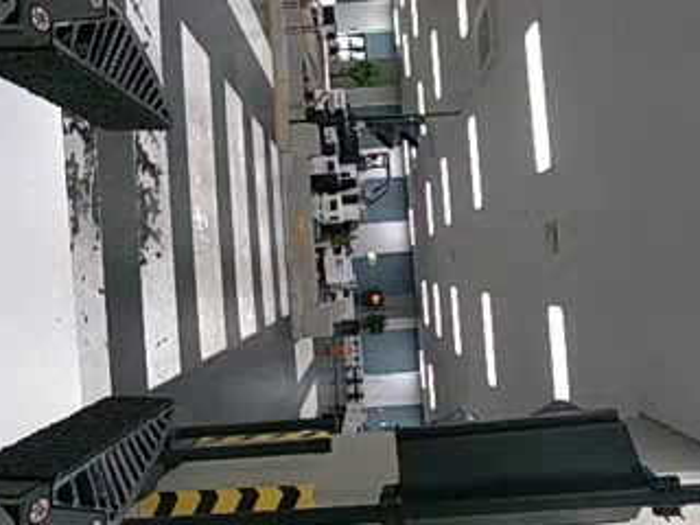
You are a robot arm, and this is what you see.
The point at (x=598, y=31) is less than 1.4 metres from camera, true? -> Nope
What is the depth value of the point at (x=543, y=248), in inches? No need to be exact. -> It's about 168 inches away.
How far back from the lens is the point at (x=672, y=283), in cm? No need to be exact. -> Its depth is about 248 centimetres.
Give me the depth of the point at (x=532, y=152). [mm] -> 4356 millimetres, roughly.
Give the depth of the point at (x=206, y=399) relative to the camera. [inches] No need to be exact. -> It's 123 inches away.
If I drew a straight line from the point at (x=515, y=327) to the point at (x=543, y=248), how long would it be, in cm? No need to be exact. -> Approximately 131 centimetres.
